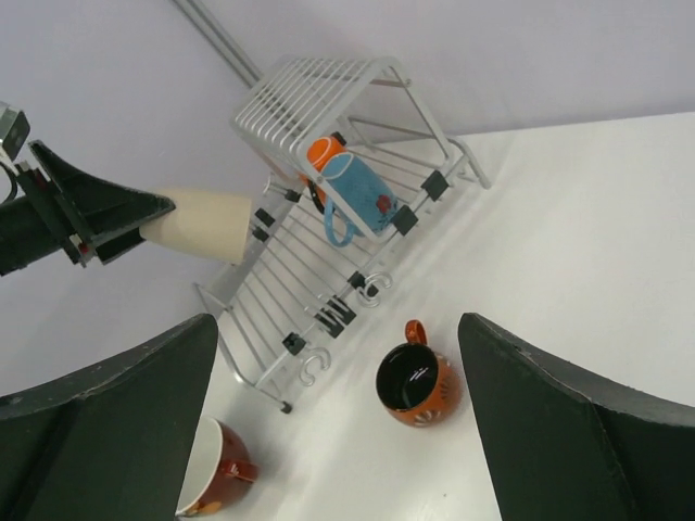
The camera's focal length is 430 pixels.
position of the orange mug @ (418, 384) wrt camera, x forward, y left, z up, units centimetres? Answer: [45.7, -7.7, -13.0]
